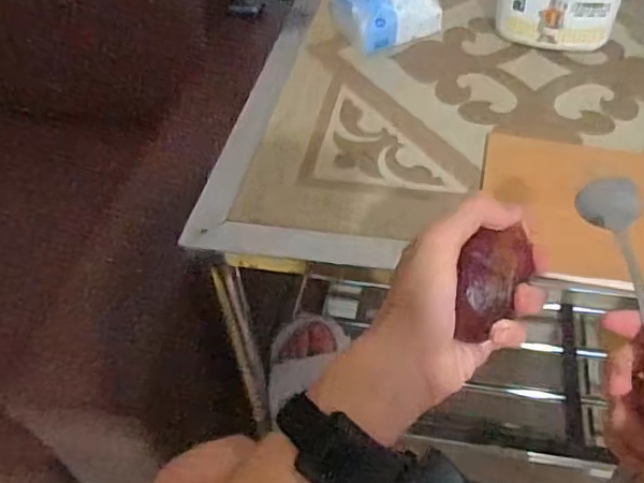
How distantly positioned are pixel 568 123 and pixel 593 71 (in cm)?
11.8

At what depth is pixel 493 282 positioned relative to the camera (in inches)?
13.68

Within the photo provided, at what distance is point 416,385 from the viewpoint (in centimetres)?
34.6

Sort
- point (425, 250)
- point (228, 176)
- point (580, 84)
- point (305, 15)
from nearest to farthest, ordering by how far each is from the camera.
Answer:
point (425, 250), point (228, 176), point (580, 84), point (305, 15)

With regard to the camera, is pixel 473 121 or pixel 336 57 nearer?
pixel 473 121

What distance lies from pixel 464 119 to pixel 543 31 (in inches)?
6.71

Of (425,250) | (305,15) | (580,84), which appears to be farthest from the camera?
(305,15)

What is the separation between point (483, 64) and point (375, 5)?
15.3 centimetres

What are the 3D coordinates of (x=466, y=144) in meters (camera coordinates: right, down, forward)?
(0.155, -0.105, 0.645)

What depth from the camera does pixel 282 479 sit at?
1.077ft

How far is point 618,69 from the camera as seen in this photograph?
71.9cm

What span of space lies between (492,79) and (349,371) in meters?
0.498

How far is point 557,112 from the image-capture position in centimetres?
66.9

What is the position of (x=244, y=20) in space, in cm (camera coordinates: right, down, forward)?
(-12.7, -36.4, 100.9)

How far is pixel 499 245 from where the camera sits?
351mm

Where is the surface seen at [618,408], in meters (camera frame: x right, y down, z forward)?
(0.171, 0.096, 0.348)

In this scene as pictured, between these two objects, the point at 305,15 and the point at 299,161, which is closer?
the point at 299,161

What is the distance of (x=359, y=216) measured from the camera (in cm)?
59.1

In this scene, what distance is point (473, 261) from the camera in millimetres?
351

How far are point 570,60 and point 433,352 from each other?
0.543 metres

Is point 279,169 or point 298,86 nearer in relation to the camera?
point 279,169

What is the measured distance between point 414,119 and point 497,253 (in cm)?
35.9

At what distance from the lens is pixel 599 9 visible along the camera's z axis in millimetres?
685
